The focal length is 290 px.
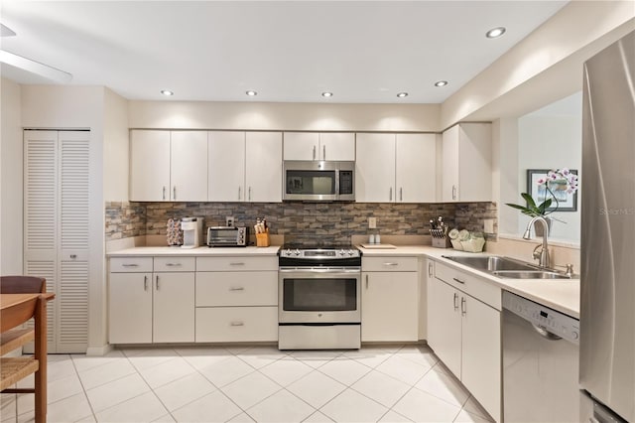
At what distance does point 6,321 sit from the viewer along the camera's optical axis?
1554 mm

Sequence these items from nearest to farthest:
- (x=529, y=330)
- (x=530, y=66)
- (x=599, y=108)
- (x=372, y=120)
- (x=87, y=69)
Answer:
(x=599, y=108) < (x=529, y=330) < (x=530, y=66) < (x=87, y=69) < (x=372, y=120)

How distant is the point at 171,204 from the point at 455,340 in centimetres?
321

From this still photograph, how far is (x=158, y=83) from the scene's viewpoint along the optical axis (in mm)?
2627

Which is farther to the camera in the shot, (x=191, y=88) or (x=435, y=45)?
(x=191, y=88)

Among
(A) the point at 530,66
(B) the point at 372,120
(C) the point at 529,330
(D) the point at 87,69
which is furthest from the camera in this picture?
(B) the point at 372,120

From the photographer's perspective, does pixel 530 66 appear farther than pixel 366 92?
No

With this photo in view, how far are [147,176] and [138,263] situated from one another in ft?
3.09

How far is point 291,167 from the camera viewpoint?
3076 mm

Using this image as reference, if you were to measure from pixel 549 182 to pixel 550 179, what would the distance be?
68 millimetres

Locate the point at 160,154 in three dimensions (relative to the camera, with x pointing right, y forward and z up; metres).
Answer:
(-1.68, 3.06, 0.61)

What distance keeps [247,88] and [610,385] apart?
2.97 meters

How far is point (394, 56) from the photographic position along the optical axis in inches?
84.0

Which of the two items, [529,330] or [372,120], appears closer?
[529,330]

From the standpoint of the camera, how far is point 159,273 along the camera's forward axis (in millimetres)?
2725

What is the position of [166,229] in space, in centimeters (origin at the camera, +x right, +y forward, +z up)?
(-177, 335, -21)

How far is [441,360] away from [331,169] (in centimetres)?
207

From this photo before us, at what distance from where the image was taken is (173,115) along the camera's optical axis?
3.05 m

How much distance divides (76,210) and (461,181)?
12.0ft

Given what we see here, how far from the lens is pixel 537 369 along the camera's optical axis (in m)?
1.46

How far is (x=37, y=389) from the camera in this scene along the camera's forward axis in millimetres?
1755

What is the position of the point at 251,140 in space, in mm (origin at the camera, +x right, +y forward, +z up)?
(-716, 3111, 769)

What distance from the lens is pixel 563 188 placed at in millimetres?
3057
